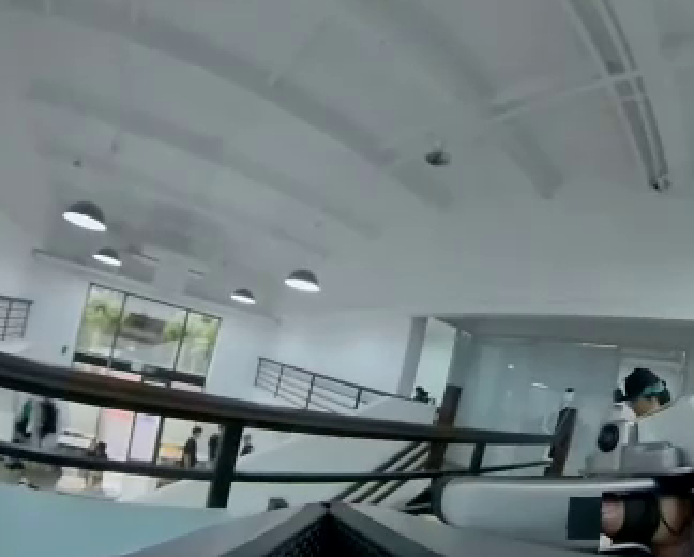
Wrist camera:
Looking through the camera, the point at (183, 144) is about 4.1 m away.
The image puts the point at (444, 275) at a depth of 4.5 m.
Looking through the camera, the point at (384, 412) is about 3.4 m away.
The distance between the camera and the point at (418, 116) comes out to 3.3 m.
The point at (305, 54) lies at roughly 2.8 m from the camera.
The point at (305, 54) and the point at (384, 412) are 3.7 m apart.
